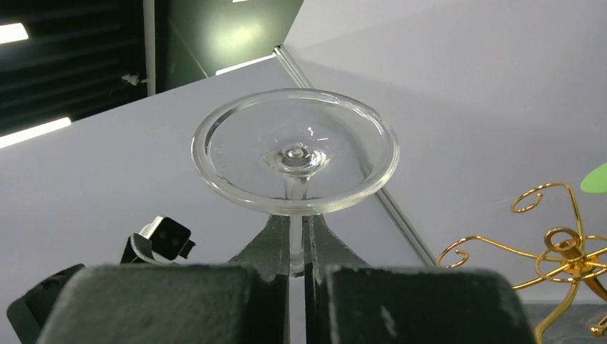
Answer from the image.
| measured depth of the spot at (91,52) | 75.4 inches |
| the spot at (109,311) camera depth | 1.2 inches |
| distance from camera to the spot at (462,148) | 27.1 inches |
